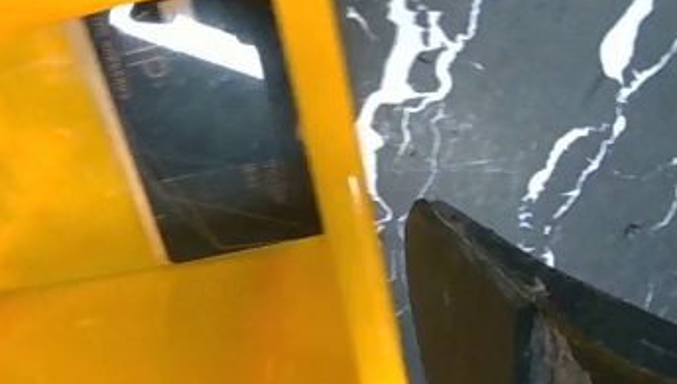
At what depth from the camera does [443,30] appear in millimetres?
240

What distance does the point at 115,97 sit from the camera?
243 mm

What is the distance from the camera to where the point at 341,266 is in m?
0.185

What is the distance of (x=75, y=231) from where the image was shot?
0.263 meters

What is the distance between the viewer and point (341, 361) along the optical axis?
0.704 ft

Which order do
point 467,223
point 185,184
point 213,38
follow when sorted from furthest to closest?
point 185,184 → point 213,38 → point 467,223

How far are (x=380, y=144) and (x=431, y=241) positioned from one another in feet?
0.396

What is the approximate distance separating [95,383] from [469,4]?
0.143m

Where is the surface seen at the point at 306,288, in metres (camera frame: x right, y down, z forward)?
(-0.010, 0.027, 0.248)

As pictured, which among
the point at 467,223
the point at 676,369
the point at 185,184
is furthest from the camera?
the point at 185,184

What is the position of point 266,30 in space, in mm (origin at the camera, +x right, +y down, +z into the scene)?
(-20, -45, 235)

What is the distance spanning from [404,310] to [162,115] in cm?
10.0

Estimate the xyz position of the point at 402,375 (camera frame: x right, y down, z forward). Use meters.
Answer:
(0.013, 0.041, 0.200)

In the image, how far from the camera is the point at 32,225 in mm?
262

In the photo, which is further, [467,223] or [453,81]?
[453,81]

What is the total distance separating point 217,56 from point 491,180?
0.292 ft

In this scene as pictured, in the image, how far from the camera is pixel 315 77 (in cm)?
16.4

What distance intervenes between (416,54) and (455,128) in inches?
1.01

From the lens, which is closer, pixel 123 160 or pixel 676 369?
pixel 676 369

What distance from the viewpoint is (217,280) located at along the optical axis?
26.0 centimetres

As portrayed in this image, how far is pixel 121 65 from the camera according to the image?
0.782 ft

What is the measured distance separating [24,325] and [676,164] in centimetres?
19.8

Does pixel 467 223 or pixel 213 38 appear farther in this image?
pixel 213 38
